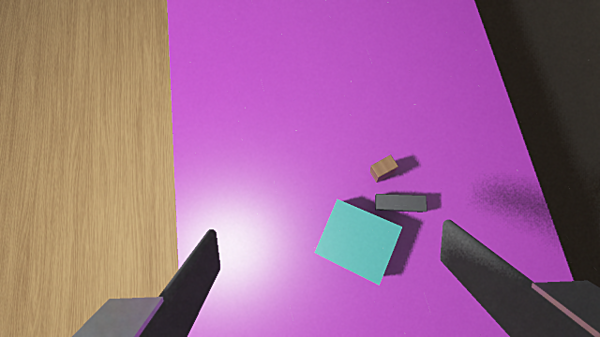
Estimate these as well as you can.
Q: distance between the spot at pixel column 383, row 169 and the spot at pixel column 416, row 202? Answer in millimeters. 57
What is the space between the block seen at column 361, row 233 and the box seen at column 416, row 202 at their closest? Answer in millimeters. 8
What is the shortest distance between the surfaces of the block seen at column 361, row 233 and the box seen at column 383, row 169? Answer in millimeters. 45
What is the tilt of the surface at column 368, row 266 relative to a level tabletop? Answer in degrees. 0
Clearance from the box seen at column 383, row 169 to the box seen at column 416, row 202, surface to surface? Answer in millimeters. 19
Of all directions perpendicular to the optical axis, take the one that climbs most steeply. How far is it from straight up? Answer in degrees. 73
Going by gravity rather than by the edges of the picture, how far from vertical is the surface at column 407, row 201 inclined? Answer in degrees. 90
